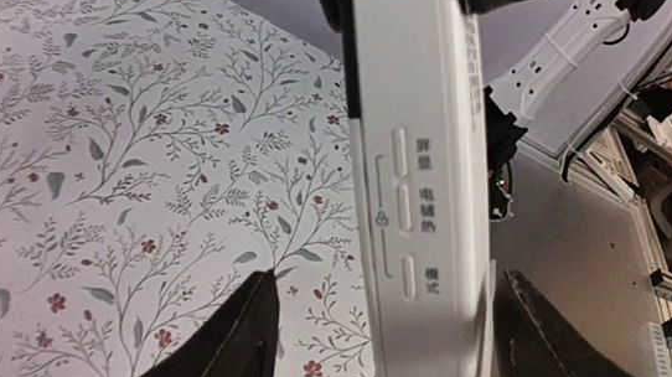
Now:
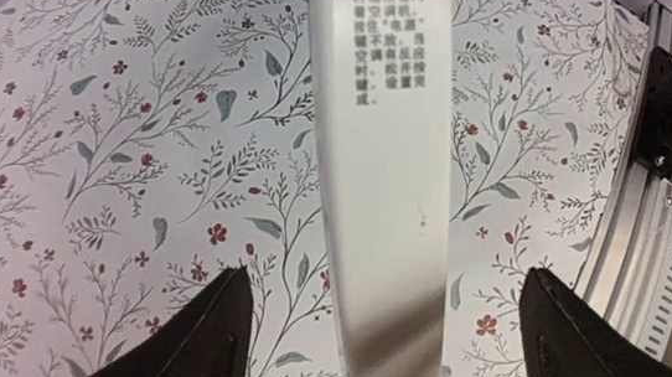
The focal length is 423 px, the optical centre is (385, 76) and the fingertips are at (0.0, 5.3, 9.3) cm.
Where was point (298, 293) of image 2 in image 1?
[136, 353]
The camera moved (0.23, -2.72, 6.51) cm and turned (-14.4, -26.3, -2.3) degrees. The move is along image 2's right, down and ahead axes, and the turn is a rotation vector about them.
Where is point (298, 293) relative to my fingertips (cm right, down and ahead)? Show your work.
In image 1: (136, 353)
Lens distortion: too large to triangulate
Depth by eye ≈ 28.9 cm
Right of the camera ≈ -6.7 cm
Down from the camera ≈ 16.5 cm
Offset = (right, down, depth) - fingertips = (-6.7, 16.5, 28.9) - (0.0, 5.3, 9.3) = (-6.7, 11.2, 19.6) cm
Between the fingers? no
